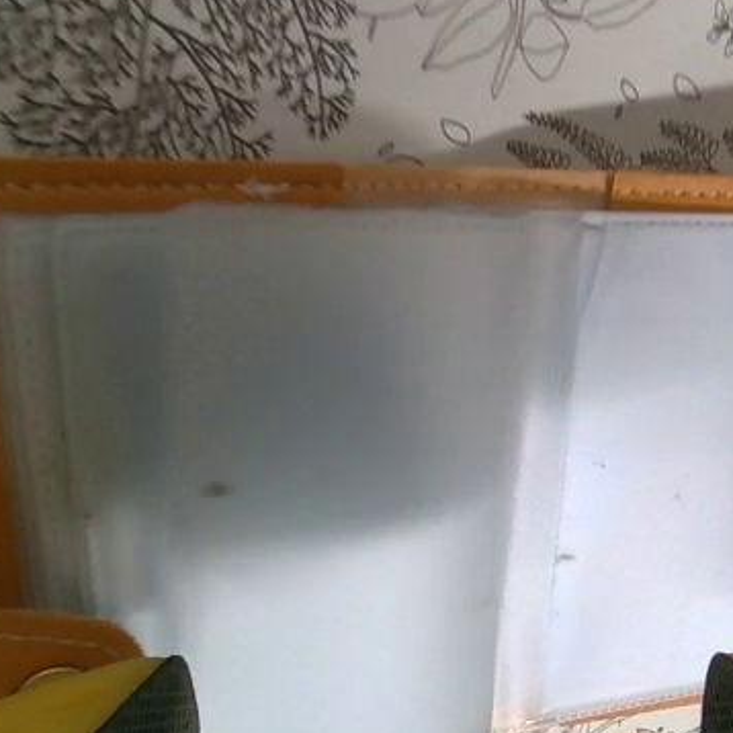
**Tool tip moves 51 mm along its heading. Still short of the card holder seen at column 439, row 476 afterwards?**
Nope

